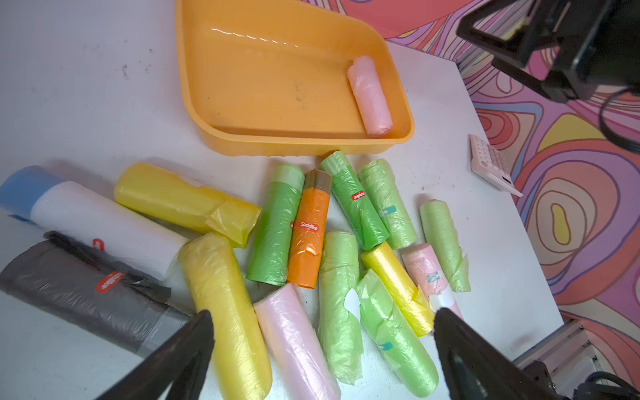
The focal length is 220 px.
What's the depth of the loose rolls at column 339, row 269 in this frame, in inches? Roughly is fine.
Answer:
It's 11in away.
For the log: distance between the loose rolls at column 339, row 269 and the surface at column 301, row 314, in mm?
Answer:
Around 66mm, point to point.
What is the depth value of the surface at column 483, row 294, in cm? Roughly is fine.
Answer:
Roughly 43cm.
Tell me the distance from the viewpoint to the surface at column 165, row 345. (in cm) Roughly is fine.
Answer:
8cm.
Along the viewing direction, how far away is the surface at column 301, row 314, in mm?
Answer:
250mm, roughly.
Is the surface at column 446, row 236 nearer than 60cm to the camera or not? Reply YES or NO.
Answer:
YES
